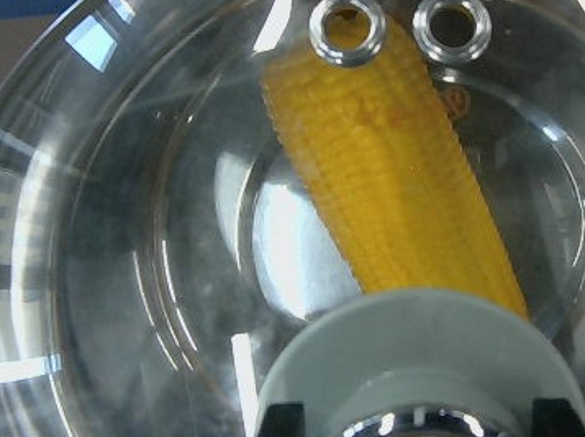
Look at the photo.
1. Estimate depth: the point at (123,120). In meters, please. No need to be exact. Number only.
0.21
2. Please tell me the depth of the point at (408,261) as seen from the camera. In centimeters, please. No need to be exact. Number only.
23
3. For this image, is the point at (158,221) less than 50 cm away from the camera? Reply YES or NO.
YES
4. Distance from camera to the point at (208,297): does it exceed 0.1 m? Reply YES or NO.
YES
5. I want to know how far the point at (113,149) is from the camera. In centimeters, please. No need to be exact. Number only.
22
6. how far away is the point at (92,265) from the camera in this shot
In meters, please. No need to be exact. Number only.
0.24
